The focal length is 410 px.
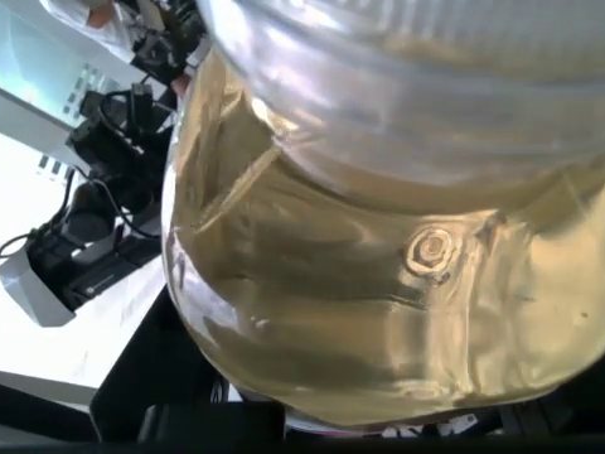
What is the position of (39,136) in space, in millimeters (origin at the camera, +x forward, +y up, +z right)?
(2131, 466, -1353)

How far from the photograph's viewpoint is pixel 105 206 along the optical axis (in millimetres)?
532

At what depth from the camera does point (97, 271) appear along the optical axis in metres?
0.594

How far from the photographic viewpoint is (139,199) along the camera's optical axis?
52.6 centimetres

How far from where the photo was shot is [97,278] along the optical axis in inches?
23.62

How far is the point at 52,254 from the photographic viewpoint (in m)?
0.573

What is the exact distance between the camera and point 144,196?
52.7 centimetres

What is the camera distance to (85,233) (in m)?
0.549

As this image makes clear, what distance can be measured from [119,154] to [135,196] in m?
0.054

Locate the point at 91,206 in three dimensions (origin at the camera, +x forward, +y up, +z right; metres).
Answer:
(0.531, 0.027, -0.270)

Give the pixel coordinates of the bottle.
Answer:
(412, 252)

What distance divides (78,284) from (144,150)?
0.233 metres

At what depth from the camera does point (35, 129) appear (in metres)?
2.105
